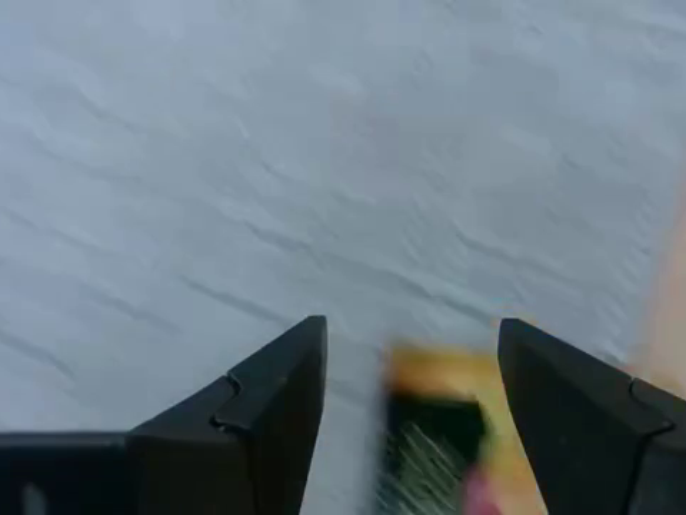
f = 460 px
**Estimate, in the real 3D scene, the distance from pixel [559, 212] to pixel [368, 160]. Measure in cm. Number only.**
5.4

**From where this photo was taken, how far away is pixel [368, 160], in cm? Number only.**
12.7

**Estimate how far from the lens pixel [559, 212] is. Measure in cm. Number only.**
12.3

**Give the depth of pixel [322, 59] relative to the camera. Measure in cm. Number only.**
12.9

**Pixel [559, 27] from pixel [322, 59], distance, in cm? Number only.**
6.7

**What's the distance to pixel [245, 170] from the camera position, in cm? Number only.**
12.9

